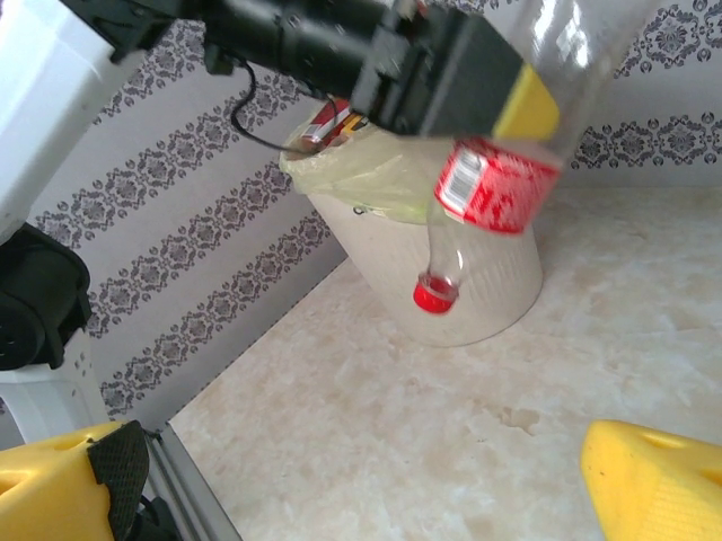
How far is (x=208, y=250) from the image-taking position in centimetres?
81.8

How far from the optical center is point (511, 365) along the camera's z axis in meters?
0.510

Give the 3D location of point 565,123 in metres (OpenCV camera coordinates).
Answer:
(0.111, -0.082, 0.238)

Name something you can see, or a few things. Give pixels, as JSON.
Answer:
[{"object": "white bin", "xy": [474, 272]}]

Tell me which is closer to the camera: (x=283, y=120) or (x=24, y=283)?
(x=24, y=283)

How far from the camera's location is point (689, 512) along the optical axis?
0.065 m

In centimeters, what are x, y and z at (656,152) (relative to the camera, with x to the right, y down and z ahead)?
(40.8, -17.0, 60.7)

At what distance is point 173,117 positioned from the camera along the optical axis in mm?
747

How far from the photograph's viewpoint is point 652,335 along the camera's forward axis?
455mm

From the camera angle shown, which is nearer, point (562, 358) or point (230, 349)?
point (562, 358)

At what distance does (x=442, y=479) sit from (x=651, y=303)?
0.298 metres

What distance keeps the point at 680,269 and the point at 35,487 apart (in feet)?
1.983

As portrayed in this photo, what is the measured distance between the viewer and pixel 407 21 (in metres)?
0.216

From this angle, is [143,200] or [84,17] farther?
[143,200]

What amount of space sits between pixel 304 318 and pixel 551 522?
0.533 meters

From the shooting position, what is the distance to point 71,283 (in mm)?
348

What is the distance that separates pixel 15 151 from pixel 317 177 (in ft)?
0.820

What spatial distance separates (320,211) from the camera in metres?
0.509
